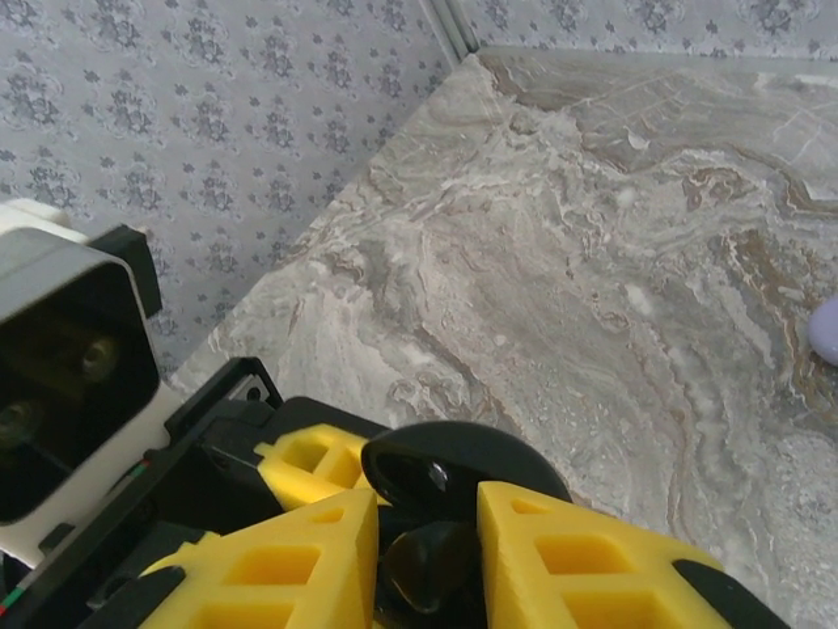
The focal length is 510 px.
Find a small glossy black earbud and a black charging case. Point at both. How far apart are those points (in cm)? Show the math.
Small glossy black earbud: pixel (430, 573), depth: about 8.2 cm
Black charging case: pixel (451, 463), depth: about 9.8 cm
Gap in the image plane: about 1.4 cm
Depth gap = 9.8 - 8.2 = 1.6 cm
Total distance = sqrt(gap in the image plane^2 + depth gap^2) = sqrt(1.4^2 + 1.6^2) = 2.1 cm
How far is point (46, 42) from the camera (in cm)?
49.6
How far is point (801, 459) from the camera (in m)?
0.290
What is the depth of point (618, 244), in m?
0.432
